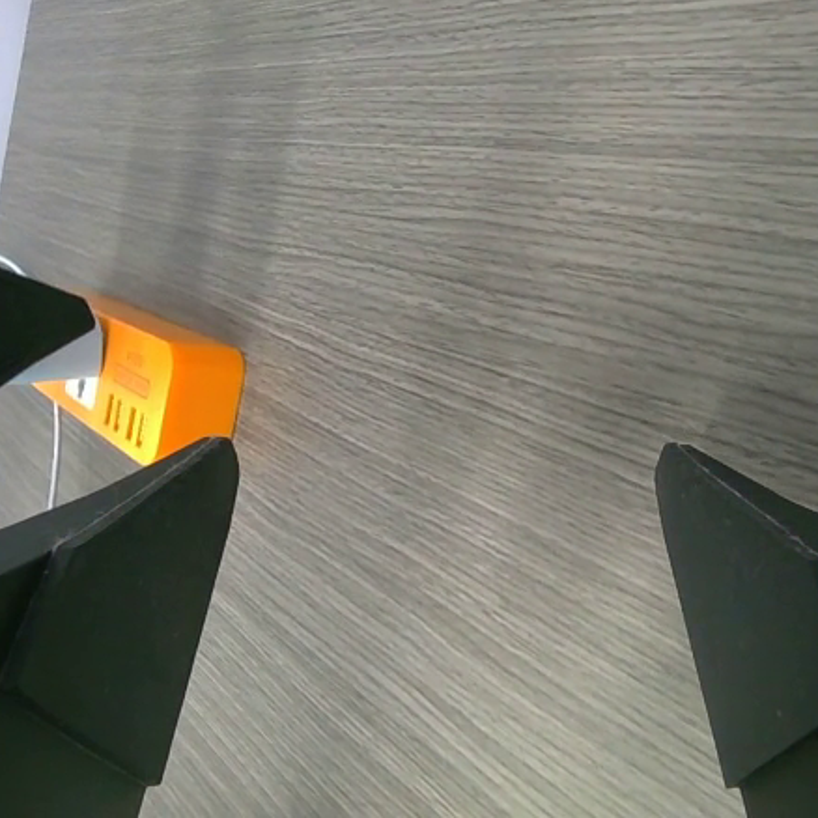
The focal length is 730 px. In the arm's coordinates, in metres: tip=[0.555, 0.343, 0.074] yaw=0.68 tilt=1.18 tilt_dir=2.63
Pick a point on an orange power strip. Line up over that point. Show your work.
Orange power strip: pixel (165, 393)
Where the gripper would land: (574, 464)
Error right in the image ≈ -0.155 m
Error up in the image ≈ 0.028 m
Image right, in the arm's axes = (cos(yaw), sin(yaw)) = (cos(0.68), sin(0.68)) = (0.778, 0.629)
Image up, in the arm's axes = (-sin(yaw), cos(yaw)) = (-0.629, 0.778)
Move = error right × image right + error up × image up = -0.155 × (0.778, 0.629) + 0.028 × (-0.629, 0.778) = (-0.138, -0.076) m
New position = tip + move = (0.555, 0.343) + (-0.138, -0.076) = (0.417, 0.267) m
Distance to move = √((-0.138)² + (-0.076)²) = 0.158 m
Already lined up (within 0.02 m)? 0.158 ≥ 0.02, so no
